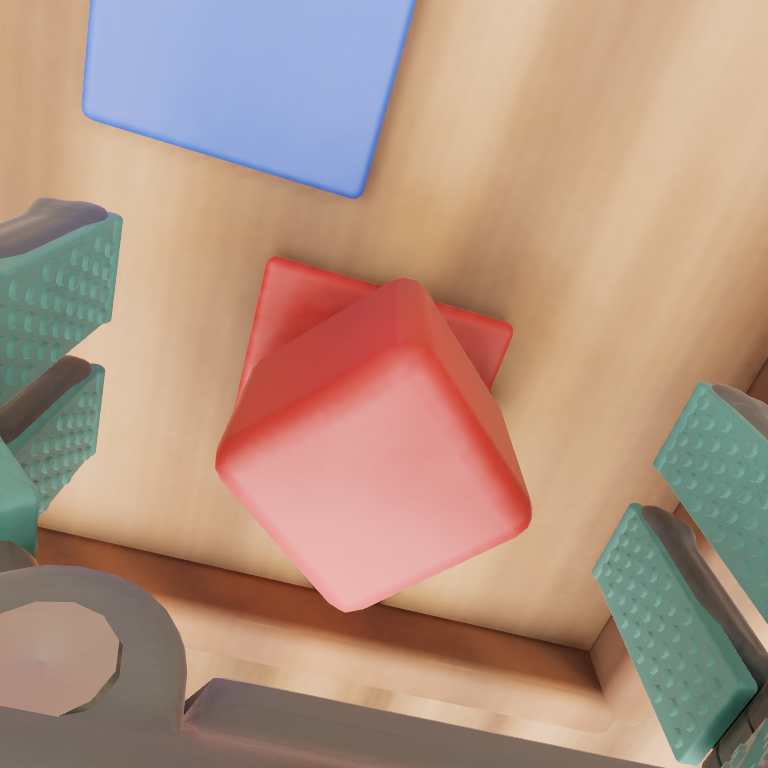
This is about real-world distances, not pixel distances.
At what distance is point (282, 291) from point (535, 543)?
0.101 meters

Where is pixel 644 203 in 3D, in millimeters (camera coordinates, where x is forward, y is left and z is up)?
(143, -58, 40)

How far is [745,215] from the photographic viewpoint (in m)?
0.144

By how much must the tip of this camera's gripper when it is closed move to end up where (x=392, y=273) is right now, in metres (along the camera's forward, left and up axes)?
(0.021, -0.001, 0.033)

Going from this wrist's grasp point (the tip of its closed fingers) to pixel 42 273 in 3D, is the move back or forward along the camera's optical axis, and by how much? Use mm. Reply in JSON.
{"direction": "back", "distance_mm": 40}

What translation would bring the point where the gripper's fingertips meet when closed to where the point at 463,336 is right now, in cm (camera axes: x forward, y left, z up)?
(2.3, -1.8, 1.8)

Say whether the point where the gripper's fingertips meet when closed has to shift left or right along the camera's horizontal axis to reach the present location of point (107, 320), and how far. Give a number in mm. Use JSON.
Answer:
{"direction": "left", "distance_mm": 51}

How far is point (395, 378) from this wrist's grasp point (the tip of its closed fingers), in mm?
21

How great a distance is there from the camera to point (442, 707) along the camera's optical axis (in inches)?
9.17

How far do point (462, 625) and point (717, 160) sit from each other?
0.142 m

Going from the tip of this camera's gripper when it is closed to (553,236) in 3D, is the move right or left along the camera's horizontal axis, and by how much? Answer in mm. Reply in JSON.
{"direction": "right", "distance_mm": 38}

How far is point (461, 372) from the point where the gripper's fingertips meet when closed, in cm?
1.7

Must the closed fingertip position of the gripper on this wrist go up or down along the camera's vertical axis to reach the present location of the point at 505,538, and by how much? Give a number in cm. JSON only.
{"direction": "down", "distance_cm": 2.3}

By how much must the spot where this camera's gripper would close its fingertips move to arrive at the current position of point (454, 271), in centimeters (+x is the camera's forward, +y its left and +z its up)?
(2.1, -1.6, 3.3)

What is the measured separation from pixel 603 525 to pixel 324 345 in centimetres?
10.1

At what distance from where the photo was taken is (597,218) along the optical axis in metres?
0.145

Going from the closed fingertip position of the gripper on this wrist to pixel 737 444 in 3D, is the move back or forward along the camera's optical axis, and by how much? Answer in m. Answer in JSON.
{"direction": "back", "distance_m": 0.018}

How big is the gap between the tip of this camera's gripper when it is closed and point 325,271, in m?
0.040

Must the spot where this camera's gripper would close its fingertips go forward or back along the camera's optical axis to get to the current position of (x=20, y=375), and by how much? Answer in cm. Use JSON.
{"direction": "back", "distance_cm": 3.8}

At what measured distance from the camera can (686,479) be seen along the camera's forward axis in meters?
0.121
